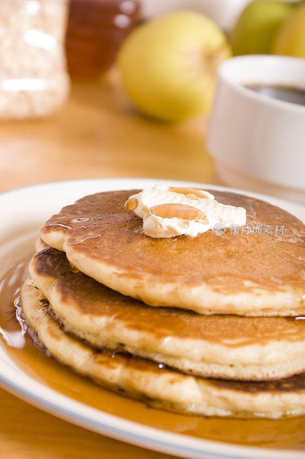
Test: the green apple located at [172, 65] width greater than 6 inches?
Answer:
no
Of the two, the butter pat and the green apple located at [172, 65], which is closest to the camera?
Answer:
the butter pat
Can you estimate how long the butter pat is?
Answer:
1.9 inches
